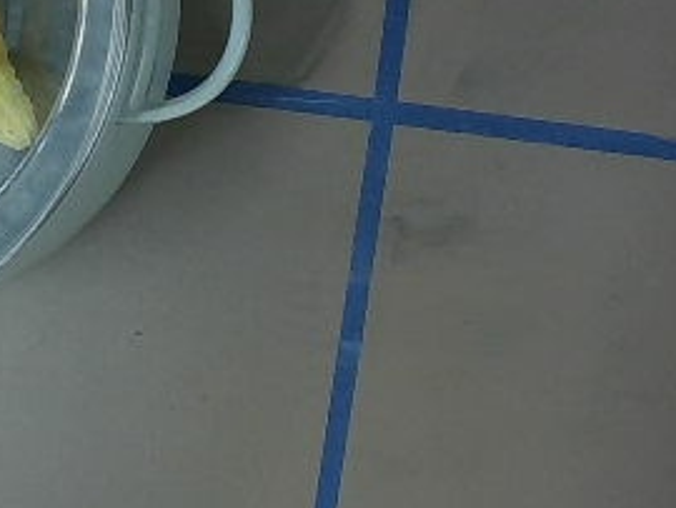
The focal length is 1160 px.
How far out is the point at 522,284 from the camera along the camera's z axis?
19.94 inches

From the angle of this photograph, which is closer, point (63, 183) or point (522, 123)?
point (63, 183)

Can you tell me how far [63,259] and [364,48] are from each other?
0.157 m

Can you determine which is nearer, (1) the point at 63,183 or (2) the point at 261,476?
(1) the point at 63,183

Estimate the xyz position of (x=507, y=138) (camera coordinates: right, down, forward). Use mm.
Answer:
(72, -49, 496)

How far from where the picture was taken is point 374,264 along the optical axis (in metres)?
0.503

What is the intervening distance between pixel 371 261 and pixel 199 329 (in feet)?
0.266

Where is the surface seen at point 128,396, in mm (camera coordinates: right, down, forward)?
(-92, 63, 508)

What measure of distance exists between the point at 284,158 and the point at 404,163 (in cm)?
5.2

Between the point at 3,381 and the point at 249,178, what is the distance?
14.0 centimetres

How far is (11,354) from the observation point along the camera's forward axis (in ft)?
1.652

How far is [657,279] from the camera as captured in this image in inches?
20.01

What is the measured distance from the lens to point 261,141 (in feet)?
1.616

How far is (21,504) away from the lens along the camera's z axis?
1.687 feet

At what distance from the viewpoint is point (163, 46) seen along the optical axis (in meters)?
0.395

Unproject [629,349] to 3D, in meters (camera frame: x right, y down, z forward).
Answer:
(0.128, 0.042, 0.513)

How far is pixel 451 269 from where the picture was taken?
0.504 m

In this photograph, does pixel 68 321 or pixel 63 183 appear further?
pixel 68 321

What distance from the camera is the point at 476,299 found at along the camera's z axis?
0.507 metres

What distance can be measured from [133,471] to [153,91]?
198 millimetres

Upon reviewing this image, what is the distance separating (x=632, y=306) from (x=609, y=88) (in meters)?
0.096
